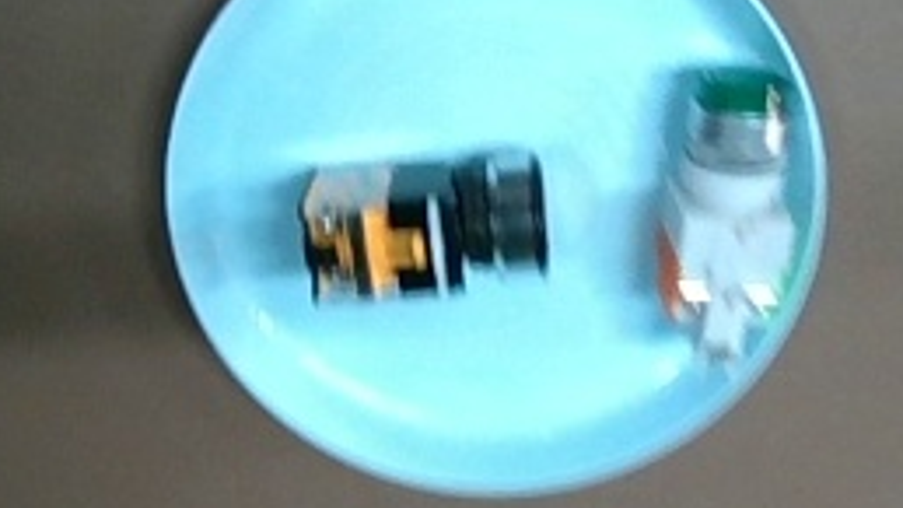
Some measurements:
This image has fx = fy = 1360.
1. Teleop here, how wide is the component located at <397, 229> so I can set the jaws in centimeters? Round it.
4 centimeters
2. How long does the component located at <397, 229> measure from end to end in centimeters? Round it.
7 centimeters
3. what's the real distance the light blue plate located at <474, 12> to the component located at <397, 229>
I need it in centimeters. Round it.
6 centimeters
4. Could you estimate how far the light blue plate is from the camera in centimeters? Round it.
37 centimeters
